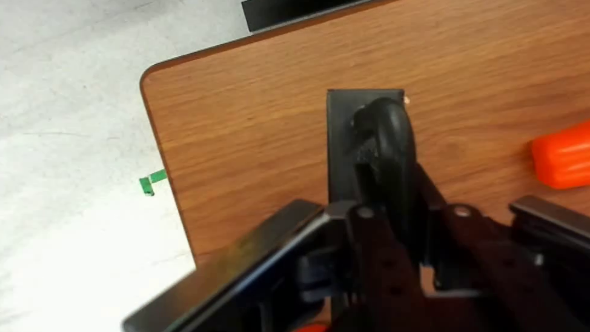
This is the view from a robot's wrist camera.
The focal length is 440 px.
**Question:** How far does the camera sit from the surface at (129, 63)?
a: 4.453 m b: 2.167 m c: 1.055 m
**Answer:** c: 1.055 m

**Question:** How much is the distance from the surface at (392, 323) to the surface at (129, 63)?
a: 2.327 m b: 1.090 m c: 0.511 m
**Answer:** b: 1.090 m

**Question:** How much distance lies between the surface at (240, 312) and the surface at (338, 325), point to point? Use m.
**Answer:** 0.020 m

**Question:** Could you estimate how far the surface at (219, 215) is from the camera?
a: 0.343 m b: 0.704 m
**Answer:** a: 0.343 m

